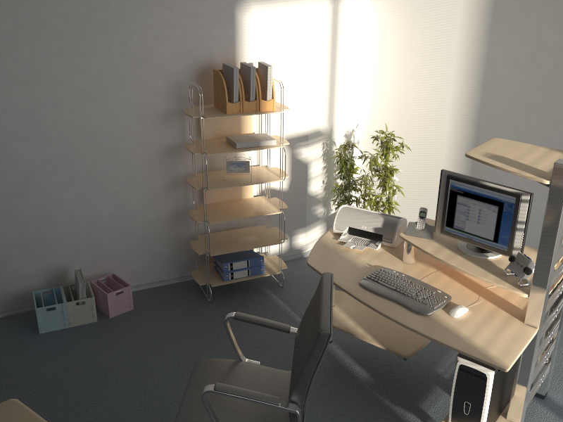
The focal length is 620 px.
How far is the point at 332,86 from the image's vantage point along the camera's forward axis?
5.00m

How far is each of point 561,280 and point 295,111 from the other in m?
2.34

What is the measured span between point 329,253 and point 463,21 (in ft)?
7.29

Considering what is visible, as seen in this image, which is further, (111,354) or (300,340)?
(111,354)

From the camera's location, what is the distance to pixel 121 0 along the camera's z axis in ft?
13.1

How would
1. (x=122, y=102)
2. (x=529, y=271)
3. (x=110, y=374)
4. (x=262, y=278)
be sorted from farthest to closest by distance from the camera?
(x=262, y=278) → (x=122, y=102) → (x=110, y=374) → (x=529, y=271)

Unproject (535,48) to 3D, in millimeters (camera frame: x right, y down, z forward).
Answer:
(1816, -1166, 4385)

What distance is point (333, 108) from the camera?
5.09 meters

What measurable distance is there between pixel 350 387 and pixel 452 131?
234 centimetres

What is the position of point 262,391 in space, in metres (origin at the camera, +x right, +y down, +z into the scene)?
(-0.09, 0.83, 2.88)

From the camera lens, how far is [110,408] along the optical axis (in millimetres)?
3541

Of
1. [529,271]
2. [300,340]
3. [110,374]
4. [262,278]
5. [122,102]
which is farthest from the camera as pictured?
[262,278]

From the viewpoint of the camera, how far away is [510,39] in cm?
448

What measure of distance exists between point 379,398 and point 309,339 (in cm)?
127

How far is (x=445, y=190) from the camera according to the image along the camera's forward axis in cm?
338

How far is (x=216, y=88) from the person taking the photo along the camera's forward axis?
4268mm

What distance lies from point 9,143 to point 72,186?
478 millimetres

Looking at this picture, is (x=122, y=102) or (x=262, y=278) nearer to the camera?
(x=122, y=102)

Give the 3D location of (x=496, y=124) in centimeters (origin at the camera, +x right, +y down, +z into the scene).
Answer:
(165, -66, 473)

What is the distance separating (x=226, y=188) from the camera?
4.31 metres

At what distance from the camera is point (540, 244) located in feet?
9.35

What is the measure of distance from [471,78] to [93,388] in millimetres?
3446

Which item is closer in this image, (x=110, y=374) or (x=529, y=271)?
(x=529, y=271)
